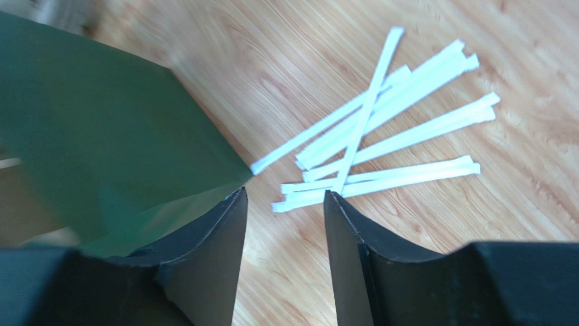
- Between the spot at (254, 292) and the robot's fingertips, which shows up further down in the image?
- The spot at (254, 292) is further down in the image.
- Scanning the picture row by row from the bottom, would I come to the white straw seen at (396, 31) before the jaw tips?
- No.
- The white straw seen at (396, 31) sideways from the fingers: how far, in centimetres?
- My estimate is 13.6 cm to the right.
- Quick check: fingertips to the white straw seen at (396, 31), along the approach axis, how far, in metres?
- About 0.268 m along the axis.
